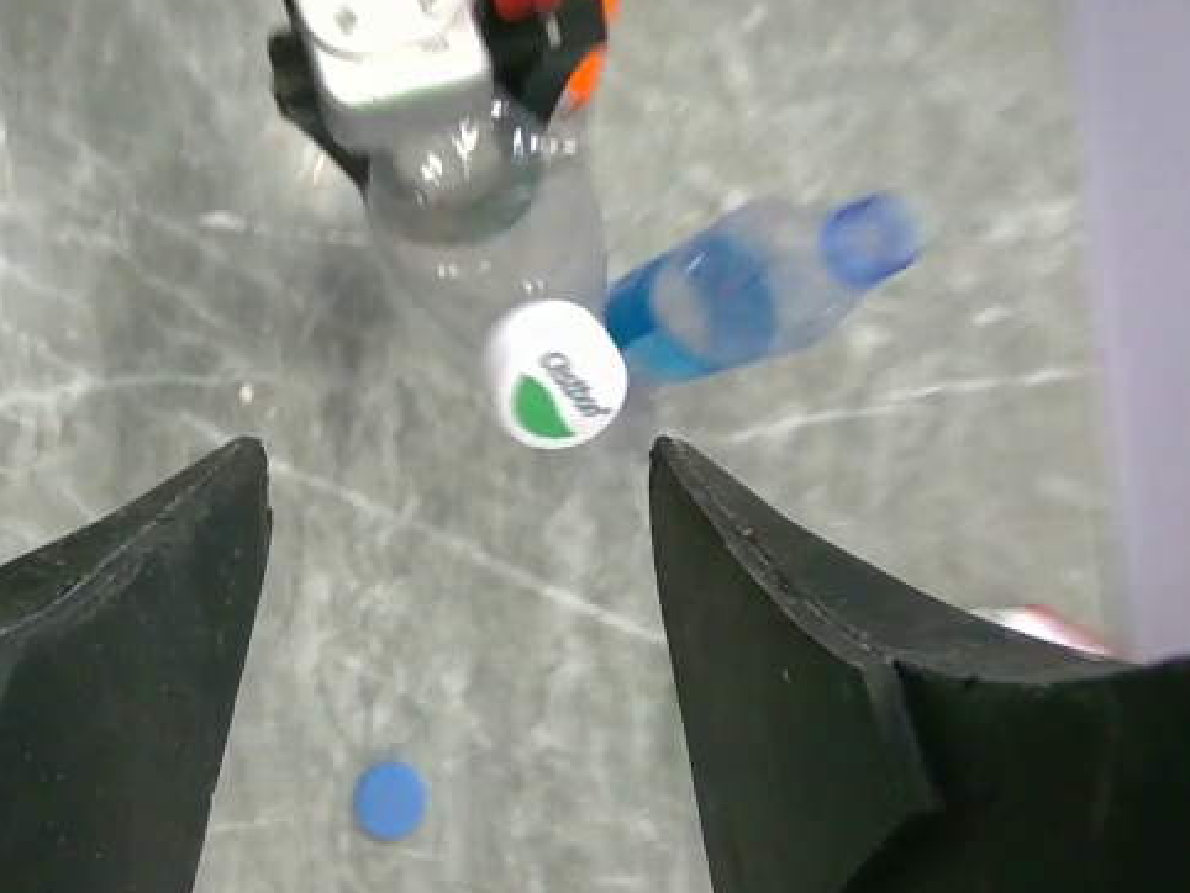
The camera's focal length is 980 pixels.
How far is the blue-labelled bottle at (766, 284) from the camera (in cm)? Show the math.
Real size ≈ 6.4 cm
Opposite edges: (725, 214), (803, 346)
Apparent size = √((803 - 725)² + (346 - 214)²) = 153 px
Distance = focal length · real size / apparent size = 980 · 6.4 / 153 = 41.0 cm
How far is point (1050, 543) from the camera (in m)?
0.628
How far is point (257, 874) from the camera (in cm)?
44.0
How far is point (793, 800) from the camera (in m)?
0.077
